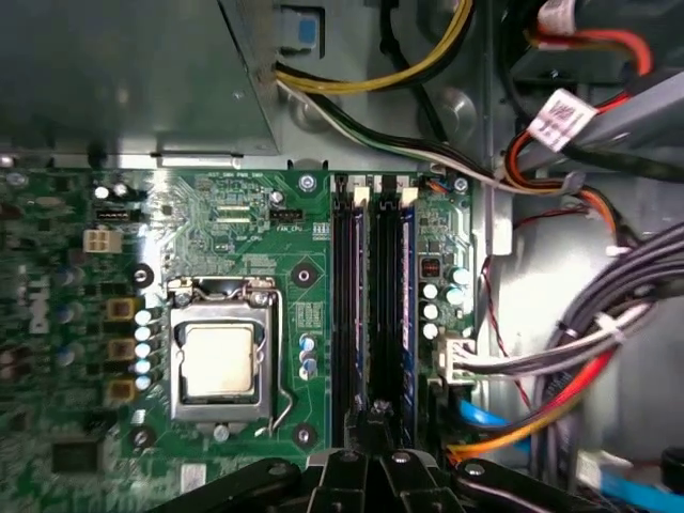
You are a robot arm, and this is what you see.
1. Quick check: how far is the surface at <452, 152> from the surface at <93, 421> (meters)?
0.207
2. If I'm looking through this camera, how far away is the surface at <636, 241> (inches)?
6.5
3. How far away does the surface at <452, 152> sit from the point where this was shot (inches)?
7.7
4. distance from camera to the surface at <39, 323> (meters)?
0.193
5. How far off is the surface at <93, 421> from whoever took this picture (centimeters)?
19.4
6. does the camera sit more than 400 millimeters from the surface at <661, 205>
No.
